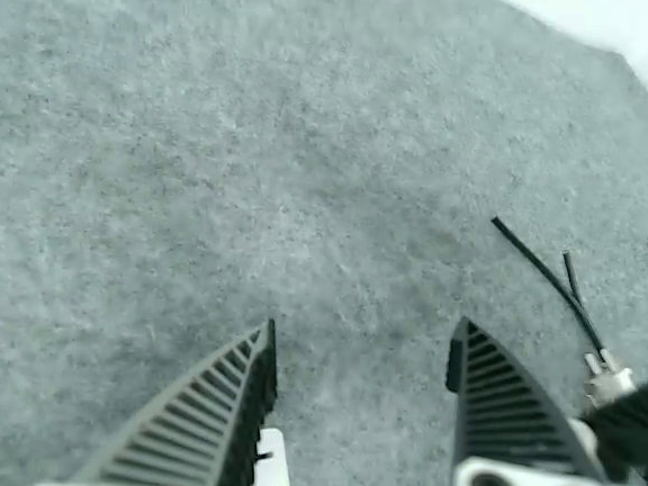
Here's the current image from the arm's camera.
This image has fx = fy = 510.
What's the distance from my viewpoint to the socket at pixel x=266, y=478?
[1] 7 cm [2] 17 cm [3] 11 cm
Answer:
2
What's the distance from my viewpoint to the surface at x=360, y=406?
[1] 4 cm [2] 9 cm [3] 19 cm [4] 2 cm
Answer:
3
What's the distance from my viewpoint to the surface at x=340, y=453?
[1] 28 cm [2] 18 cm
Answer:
2
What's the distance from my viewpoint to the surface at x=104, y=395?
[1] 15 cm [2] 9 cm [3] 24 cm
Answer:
1
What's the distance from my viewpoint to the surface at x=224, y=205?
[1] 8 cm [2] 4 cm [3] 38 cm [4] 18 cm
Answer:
4
